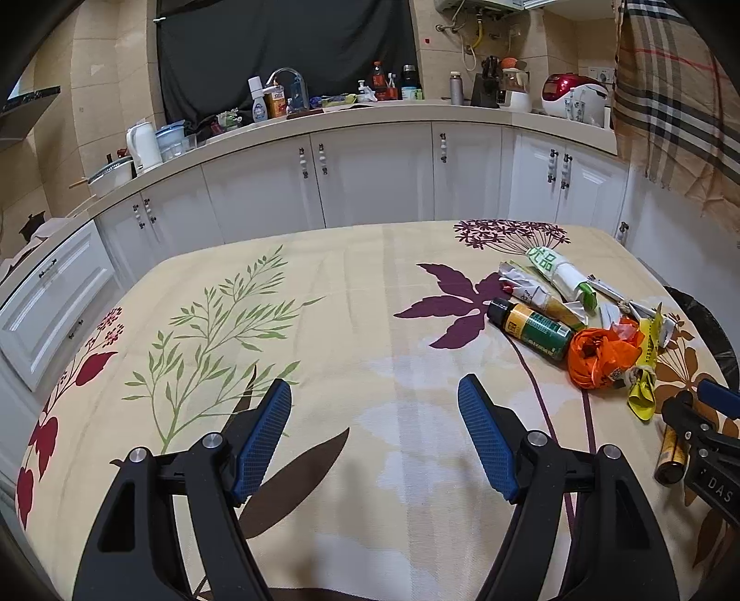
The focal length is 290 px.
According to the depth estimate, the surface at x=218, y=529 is 4 centimeters from the camera.
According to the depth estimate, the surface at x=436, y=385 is 17 centimeters from the camera.
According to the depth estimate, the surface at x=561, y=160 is 65 centimeters from the camera.
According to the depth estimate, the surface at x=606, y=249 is 28 centimeters from the camera.
